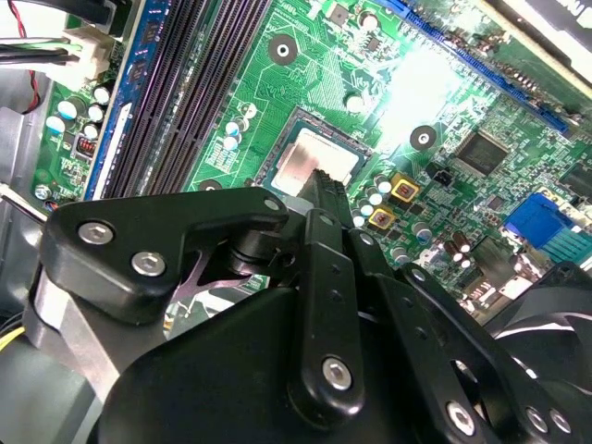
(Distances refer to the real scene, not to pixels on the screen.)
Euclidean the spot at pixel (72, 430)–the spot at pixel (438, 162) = 253mm.
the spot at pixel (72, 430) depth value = 212mm.
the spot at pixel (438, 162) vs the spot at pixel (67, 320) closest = The spot at pixel (67, 320).
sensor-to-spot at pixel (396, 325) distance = 85mm.
